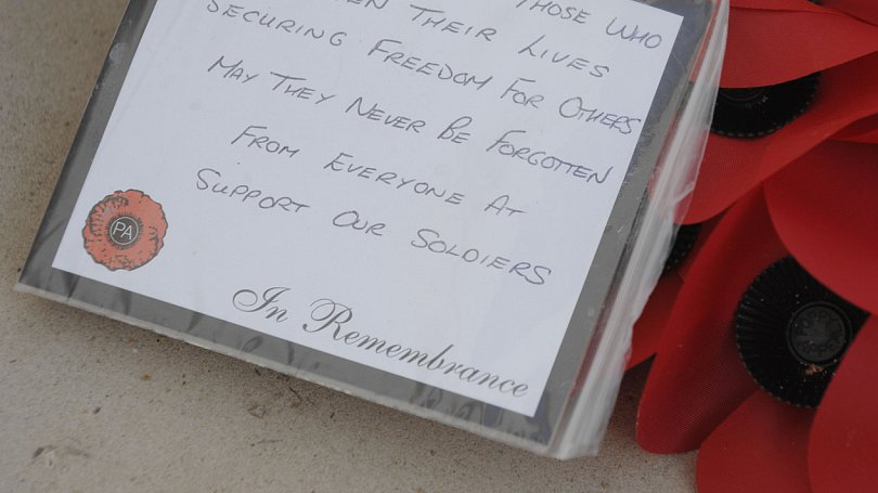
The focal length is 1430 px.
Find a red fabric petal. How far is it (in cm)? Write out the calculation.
Position in the image: (705, 336)
Endpoints: (665, 451), (756, 194)
Size in the image = sqrt((756 - 665)^2 + (451 - 194)^2) = 273 px
Actual size ≈ 5.0 cm
Depth = focal length * actual size / size in the image = 1430 * 5.0 / 273 = 26.2 cm
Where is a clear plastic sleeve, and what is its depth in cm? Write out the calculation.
Position in the image: (379, 76)
Endpoints: (69, 159), (696, 159)
Size in the image = 696 - 69 = 627 px
Actual size ≈ 11.4 cm
Depth = focal length * actual size / size in the image = 1430 * 11.4 / 627 = 26.0 cm
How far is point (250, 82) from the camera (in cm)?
26.3
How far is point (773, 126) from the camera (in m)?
0.27
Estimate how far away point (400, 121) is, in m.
0.26
